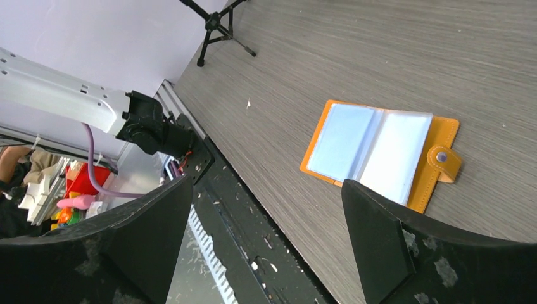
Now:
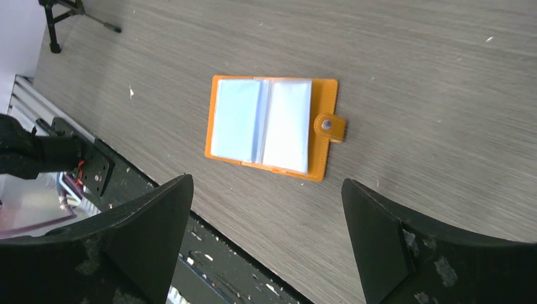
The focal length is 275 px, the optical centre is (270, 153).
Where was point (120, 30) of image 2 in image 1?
[255, 54]
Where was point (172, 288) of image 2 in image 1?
[228, 289]
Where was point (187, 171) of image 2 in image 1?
[276, 179]
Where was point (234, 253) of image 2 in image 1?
[301, 270]
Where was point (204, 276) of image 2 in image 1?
[263, 285]
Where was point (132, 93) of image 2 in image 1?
[248, 104]
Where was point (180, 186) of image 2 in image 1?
on the gripper
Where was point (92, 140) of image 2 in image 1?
[203, 137]
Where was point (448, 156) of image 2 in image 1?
out of view
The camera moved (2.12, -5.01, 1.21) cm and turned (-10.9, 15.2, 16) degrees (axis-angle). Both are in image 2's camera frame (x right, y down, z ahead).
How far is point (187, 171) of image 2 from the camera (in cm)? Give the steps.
In image 1: (276, 179)
Lens distortion: small
Without the rotation = (276, 179) rotated by (10.9, -15.2, -16) degrees = (202, 135)
Disparity in y = 135 - 171 = -36 px
Pixels from centre = 135 - 153 = -18 px
Depth = (focal length × move down - pixels from centre × move ahead) / disparity = (275 × (-5.01) - (-18) × 1.21) / (-36) = (-1377.75 - (-21.78)) / (-36) = -1355.97 / (-36) = 37.7 cm
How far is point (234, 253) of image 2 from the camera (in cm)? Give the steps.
In image 1: (301, 270)
Lens distortion: small
Without the rotation = (301, 270) rotated by (10.9, -15.2, -16) degrees = (251, 210)
Disparity in y = 210 - 253 = -43 px
Pixels from centre = 210 - 153 = 57 px
Depth = (focal length × move down - pixels from centre × move ahead) / disparity = (275 × (-5.01) - 57 × 1.21) / (-43) = (-1377.75 - 68.97) / (-43) = -1446.72 / (-43) = 33.6 cm
